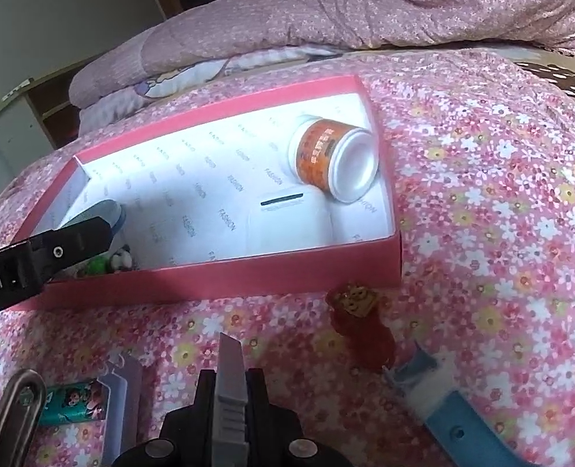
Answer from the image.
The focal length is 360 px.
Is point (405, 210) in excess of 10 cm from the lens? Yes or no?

Yes.

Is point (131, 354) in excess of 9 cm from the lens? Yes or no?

Yes.

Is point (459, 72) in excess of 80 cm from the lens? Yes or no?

No.

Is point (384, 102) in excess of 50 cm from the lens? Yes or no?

No.

